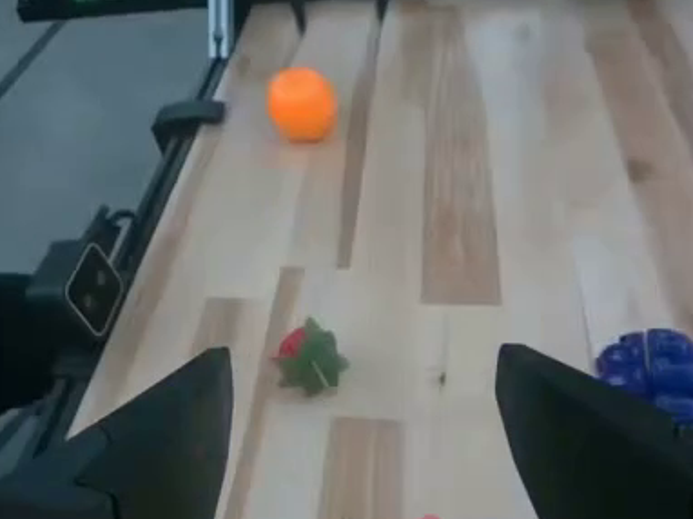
The 3D distance between the strawberry near (309,358) and the purple fruit near (659,372) comes to 0.158 m.
The real-world width of the strawberry near (309,358) is close to 0.036 m.
Of the purple fruit near (659,372) and the orange ball near (300,104), the one farther from the camera is the orange ball.
In reality, the orange ball near (300,104) is 0.052 m wide.
